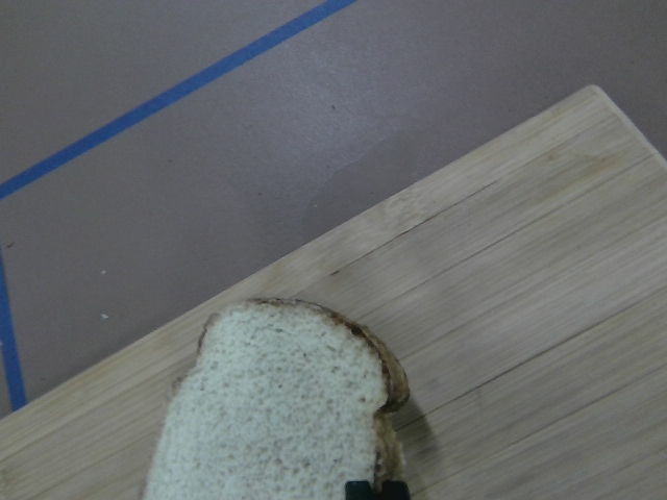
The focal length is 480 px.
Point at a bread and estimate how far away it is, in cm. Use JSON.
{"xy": [293, 390], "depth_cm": 16.1}
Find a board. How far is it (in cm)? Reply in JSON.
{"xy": [508, 275], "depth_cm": 19.3}
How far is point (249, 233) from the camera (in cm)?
24.9
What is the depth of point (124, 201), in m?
0.273
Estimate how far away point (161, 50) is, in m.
0.297
